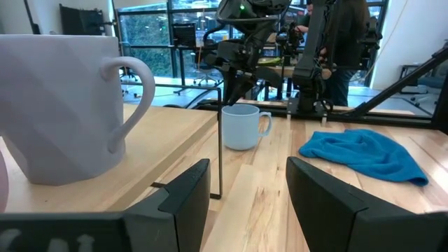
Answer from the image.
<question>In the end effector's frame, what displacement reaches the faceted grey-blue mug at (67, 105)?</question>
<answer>Left: 11.0 centimetres; up: 2.1 centimetres; forward: 4.0 centimetres.</answer>
